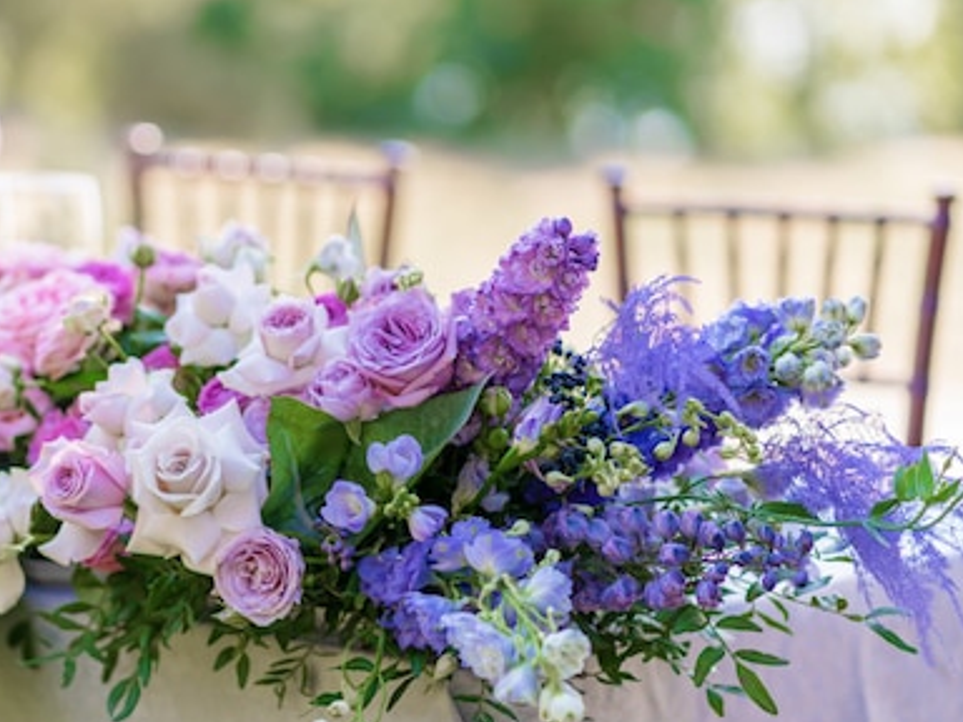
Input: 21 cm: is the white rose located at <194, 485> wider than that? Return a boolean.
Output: false
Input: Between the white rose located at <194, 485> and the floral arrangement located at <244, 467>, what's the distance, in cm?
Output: Close to 3 cm.
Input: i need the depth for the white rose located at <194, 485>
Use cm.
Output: 153 cm from the camera.
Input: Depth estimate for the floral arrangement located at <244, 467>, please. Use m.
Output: About 1.54 m from the camera.
